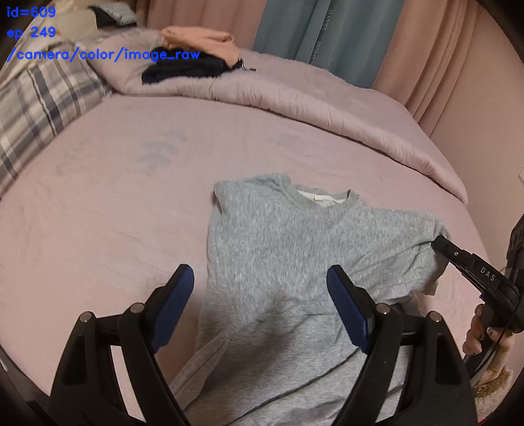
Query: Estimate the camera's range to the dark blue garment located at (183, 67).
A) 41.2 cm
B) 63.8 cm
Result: A
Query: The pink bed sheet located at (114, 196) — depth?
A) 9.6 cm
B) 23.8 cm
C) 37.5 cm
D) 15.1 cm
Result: B
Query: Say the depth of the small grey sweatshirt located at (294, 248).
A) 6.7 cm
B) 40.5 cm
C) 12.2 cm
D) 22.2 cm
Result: D
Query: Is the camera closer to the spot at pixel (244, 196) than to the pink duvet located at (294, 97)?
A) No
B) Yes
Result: B
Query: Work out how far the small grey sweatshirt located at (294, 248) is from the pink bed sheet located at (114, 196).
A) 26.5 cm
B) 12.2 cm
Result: A
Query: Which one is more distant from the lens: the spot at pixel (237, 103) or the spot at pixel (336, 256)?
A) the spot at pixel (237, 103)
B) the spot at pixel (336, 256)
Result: A
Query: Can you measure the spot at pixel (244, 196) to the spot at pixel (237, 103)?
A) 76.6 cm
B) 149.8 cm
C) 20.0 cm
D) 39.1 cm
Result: D
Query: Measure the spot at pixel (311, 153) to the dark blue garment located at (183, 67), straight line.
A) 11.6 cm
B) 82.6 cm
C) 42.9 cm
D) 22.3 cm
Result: C
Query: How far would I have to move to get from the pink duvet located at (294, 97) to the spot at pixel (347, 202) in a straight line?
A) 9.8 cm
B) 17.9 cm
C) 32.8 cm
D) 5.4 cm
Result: C
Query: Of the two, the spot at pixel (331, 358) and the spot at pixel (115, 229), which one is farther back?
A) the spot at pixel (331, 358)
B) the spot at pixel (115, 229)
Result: B
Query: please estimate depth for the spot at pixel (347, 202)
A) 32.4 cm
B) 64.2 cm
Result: A
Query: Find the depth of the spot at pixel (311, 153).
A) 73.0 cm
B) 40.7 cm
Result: B
